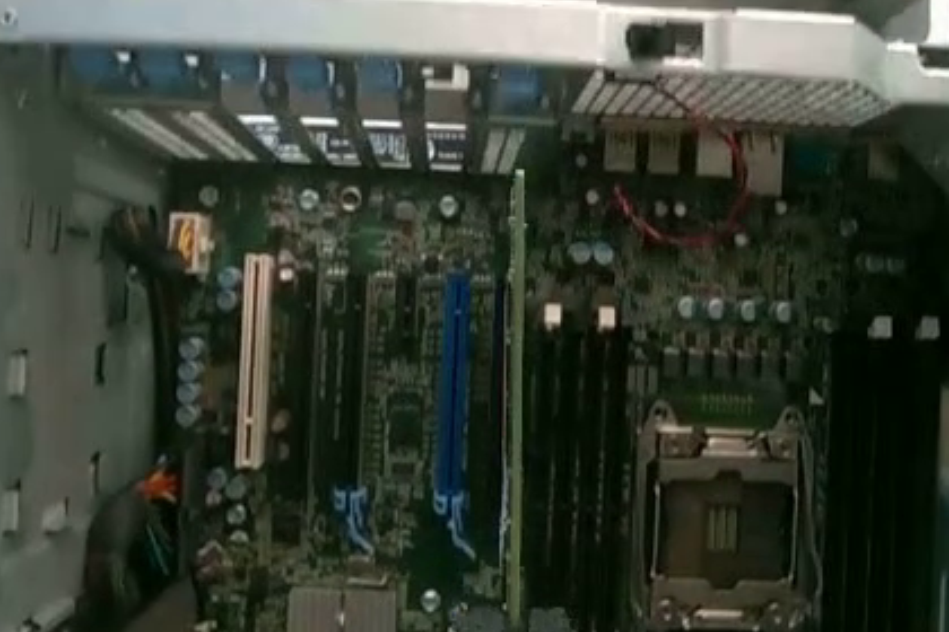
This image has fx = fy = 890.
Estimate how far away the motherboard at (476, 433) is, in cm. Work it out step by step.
Real size ≈ 31.5 cm
Opposite edges: (179, 428), (927, 443)
Size in pixels = √((927 - 179)² + (443 - 428)²) = 748 px
Distance = focal length × real size / size in pixels = 890 × 31.5 / 748 = 37.5 cm
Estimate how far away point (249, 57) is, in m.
0.253
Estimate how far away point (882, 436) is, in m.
0.376
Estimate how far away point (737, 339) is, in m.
0.376
